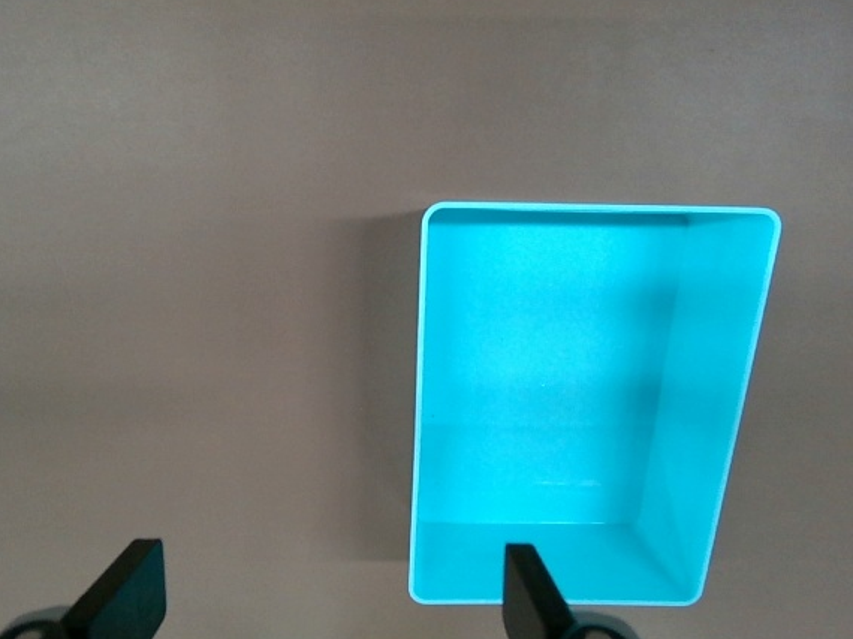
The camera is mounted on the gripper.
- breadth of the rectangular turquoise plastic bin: 253 millimetres
